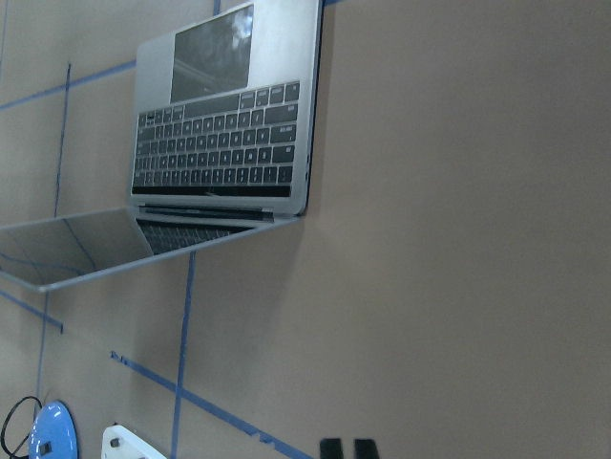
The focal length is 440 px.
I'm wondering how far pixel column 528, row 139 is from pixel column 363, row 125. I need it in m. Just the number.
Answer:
0.124
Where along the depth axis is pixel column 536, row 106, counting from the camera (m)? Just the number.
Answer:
0.269
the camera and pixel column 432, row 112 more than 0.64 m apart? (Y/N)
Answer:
N
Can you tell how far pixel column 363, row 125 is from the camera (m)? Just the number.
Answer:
0.350
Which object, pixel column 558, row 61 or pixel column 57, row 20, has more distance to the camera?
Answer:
pixel column 57, row 20
